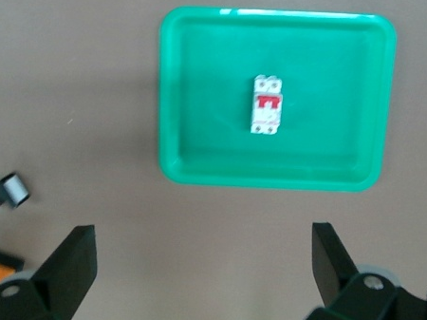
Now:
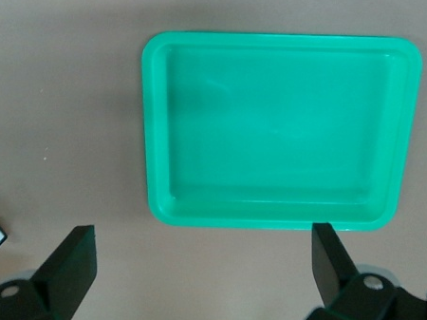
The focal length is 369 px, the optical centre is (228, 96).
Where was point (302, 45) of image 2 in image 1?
[295, 20]
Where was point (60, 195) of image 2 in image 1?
[80, 156]
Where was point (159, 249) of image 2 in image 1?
[167, 211]
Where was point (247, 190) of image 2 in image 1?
[247, 154]
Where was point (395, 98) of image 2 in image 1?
[375, 68]
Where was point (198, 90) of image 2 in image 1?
[207, 61]
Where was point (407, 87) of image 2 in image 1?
[384, 57]
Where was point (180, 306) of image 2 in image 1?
[183, 270]
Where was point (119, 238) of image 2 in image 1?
[130, 199]
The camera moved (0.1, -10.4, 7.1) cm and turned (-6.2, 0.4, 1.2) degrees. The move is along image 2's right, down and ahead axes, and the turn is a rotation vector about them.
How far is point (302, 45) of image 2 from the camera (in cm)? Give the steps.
Match in image 1: (295, 20)
Lens distortion: small
Without the rotation = (295, 20) rotated by (6.2, -0.4, -1.2) degrees = (292, -24)
Shift in y = -24 - 45 = -69 px
Pixels from centre = -24 - 96 = -120 px
Depth = (focal length * move down - pixels from centre * move ahead) / shift = (369 * (-10.4) - (-120) * 7.1) / (-69) = (-3837.6 - (-852)) / (-69) = -2985.6 / (-69) = 43.3 cm
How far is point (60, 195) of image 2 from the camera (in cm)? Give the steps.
Match in image 1: (80, 156)
Lens distortion: small
Without the rotation = (80, 156) rotated by (6.2, -0.4, -1.2) degrees = (80, 119)
Shift in y = 119 - 195 = -76 px
Pixels from centre = 119 - 96 = 23 px
Depth = (focal length * move down - pixels from centre * move ahead) / shift = (369 * (-10.4) - 23 * 7.1) / (-76) = (-3837.6 - 163.3) / (-76) = -4000.9 / (-76) = 52.6 cm
